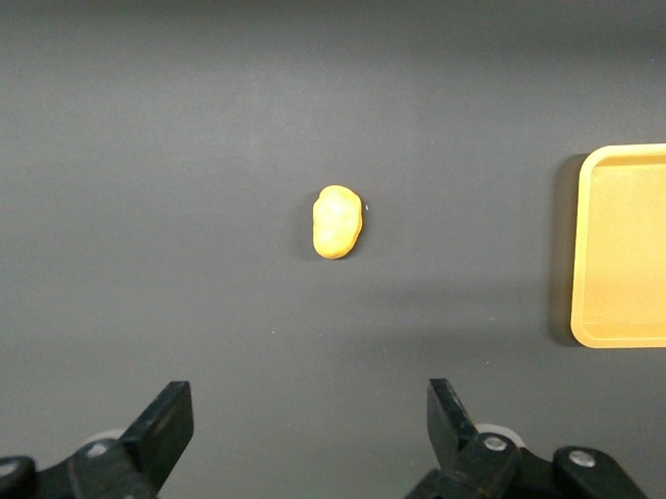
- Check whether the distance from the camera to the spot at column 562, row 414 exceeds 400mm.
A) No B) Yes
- B)
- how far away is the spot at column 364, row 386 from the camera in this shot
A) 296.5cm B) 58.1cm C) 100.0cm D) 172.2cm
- B)
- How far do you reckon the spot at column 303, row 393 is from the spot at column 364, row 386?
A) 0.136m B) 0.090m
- B)
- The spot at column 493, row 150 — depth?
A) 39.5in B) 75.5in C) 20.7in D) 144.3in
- C)
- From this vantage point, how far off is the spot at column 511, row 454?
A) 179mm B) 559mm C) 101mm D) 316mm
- C)
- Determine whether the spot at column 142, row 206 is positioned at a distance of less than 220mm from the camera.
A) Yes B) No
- B)
